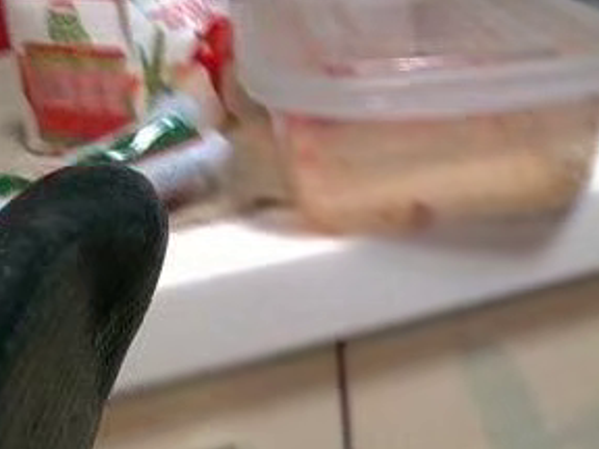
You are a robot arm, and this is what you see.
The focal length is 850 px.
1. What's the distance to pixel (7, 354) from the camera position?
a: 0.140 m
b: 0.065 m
b
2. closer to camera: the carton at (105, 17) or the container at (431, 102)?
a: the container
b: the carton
a
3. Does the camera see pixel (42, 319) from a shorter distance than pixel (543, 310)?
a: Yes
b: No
a
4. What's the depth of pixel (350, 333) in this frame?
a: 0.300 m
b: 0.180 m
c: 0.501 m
a
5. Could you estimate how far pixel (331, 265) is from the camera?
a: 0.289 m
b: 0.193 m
a
